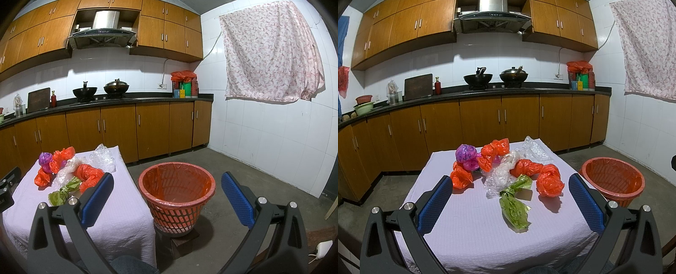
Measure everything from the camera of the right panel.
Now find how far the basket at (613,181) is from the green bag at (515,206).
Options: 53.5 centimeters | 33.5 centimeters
53.5 centimeters
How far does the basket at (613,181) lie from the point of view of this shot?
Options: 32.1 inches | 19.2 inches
19.2 inches
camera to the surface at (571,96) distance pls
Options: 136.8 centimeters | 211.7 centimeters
136.8 centimeters
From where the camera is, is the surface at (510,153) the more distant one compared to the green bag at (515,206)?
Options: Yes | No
Yes
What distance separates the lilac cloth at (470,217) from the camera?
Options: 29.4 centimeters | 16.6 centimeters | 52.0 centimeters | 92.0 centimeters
29.4 centimeters
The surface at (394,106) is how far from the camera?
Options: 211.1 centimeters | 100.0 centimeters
100.0 centimeters
